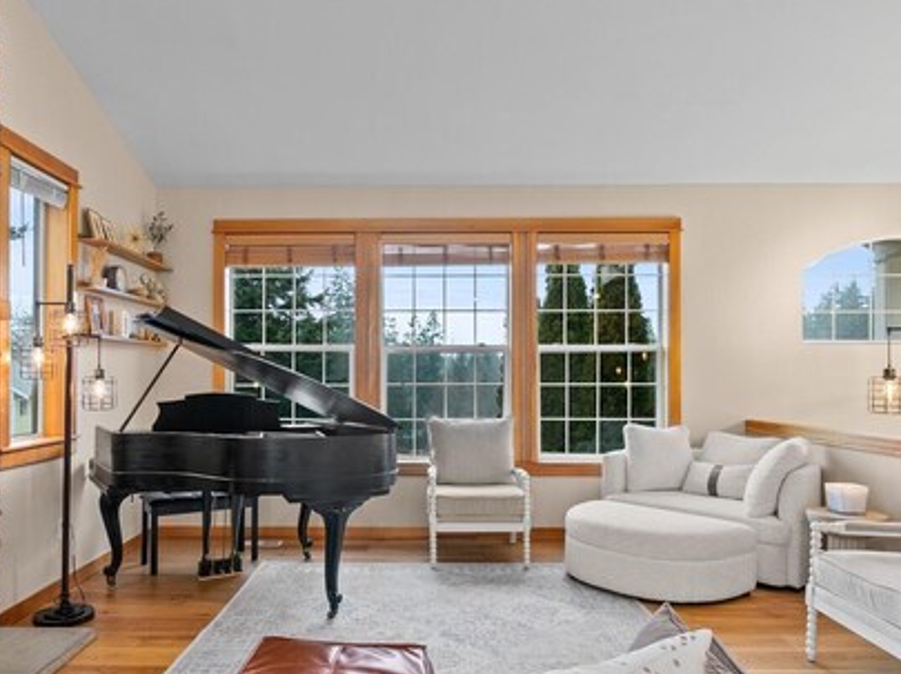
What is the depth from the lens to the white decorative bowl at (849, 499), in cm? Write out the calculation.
Opposite edges: (824, 499), (868, 499)
Real size parallel to the image plane ≈ 24.8 cm
Apparent size = 868 − 824 = 44 px
Focal length ≈ 710 px
Depth = focal length × real size / apparent size = 710 × 24.8 / 44 = 400.2 cm
